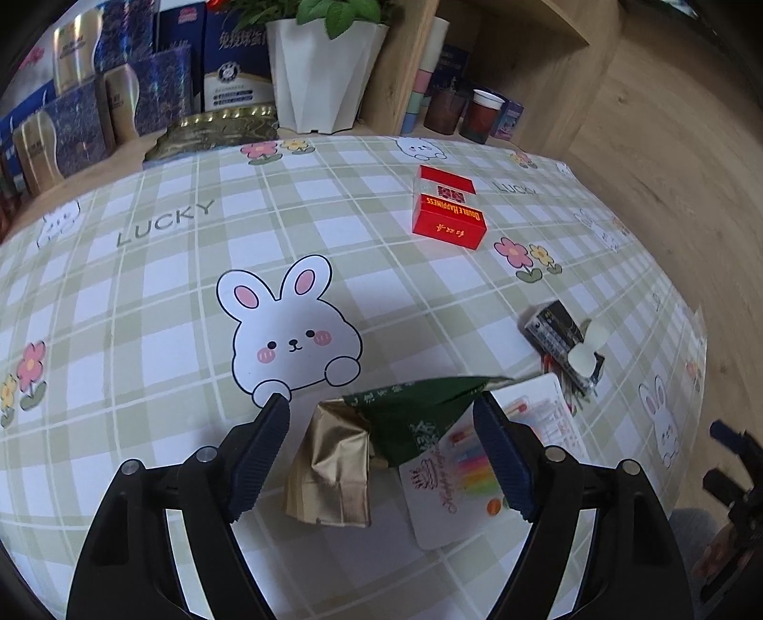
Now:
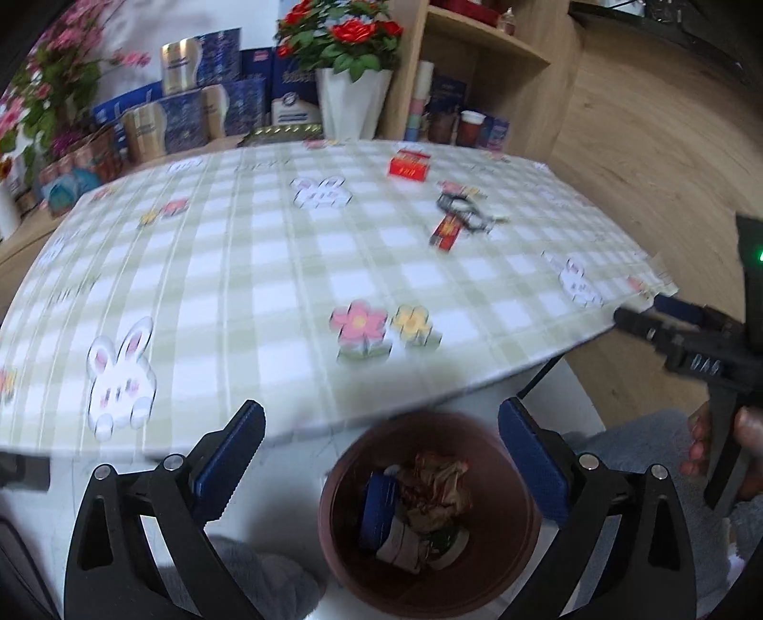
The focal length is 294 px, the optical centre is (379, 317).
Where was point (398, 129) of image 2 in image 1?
[395, 114]
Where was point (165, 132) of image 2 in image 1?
[56, 149]
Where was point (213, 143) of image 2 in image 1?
[122, 151]
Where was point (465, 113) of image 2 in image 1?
[478, 94]
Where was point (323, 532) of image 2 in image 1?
out of view
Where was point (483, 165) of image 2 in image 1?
[520, 181]
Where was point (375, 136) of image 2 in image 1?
[355, 123]
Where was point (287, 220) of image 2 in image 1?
hidden
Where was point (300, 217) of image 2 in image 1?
hidden
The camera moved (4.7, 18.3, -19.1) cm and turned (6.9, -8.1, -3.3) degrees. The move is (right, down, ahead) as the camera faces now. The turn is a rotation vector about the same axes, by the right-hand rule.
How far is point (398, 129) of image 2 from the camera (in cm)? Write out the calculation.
Same point in image 1: (395, 114)
Lens distortion: too large to triangulate
Depth by eye ~ 58.2 cm
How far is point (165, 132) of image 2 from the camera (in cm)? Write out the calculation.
Same point in image 1: (56, 149)
Lens distortion: too large to triangulate
Depth by eye ~ 48.3 cm
